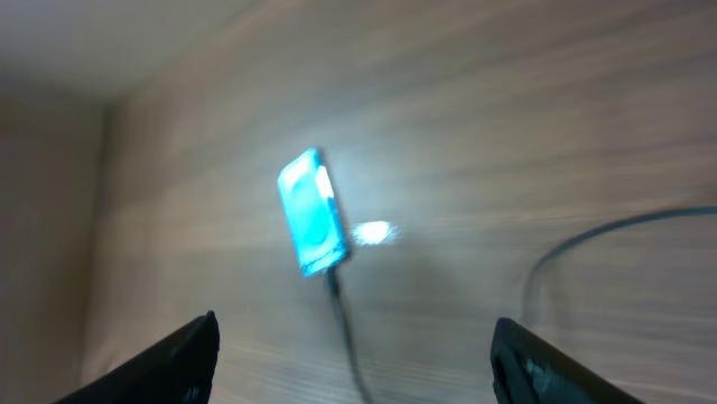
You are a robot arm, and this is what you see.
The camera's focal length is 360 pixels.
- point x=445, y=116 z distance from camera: 365 mm
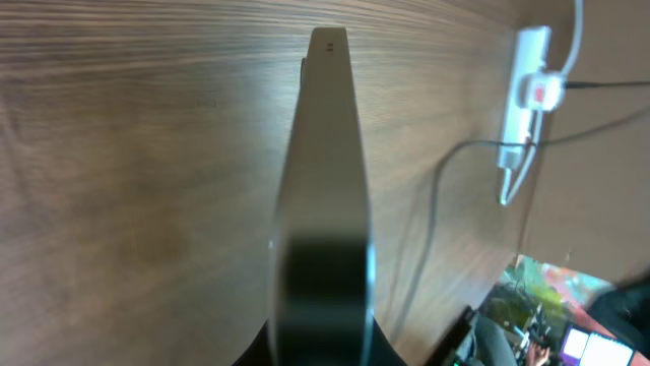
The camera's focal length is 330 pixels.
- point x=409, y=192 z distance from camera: 313 mm
